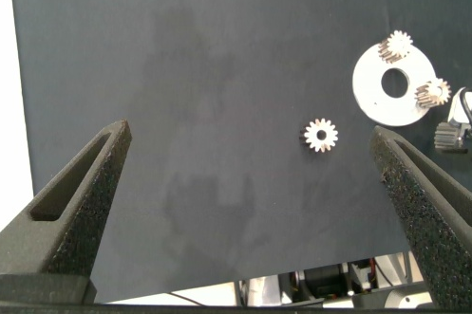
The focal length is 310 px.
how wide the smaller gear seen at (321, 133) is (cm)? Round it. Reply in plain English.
Measured across, the smaller gear seen at (321, 133) comes to 4 cm.
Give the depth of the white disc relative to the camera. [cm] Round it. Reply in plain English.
Measured from the camera, the white disc is 50 cm away.
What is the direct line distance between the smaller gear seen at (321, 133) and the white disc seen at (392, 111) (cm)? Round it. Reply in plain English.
Taking depth into account, the smaller gear seen at (321, 133) and the white disc seen at (392, 111) are 14 cm apart.
